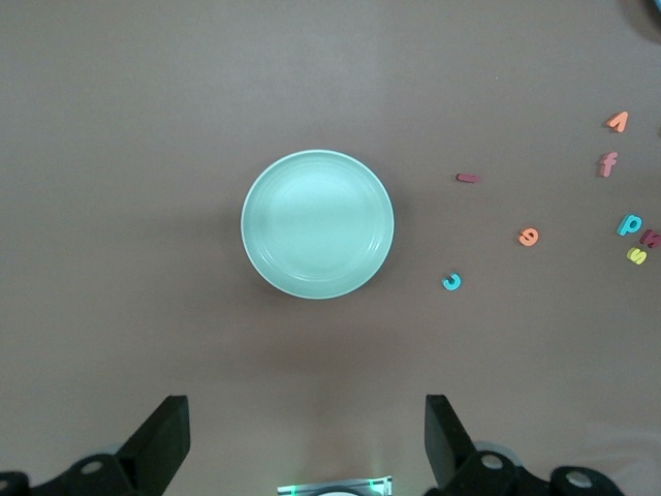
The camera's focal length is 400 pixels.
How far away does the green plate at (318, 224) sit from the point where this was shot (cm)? 54.2
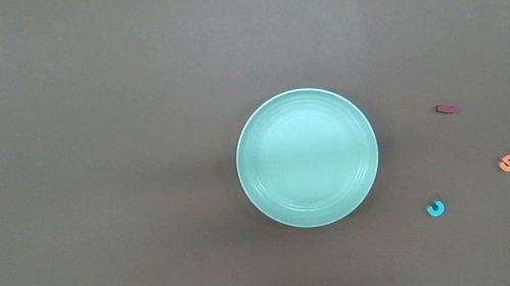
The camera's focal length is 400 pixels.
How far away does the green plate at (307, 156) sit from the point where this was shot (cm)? 57.5
